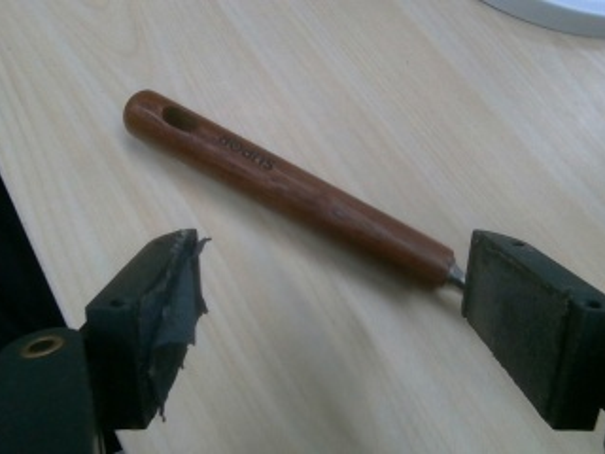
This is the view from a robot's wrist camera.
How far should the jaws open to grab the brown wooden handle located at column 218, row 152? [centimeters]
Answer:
Around 1.6 cm
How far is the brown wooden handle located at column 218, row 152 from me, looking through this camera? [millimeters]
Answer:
Around 143 mm
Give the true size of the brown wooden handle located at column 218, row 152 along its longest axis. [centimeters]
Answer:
Around 12.6 cm
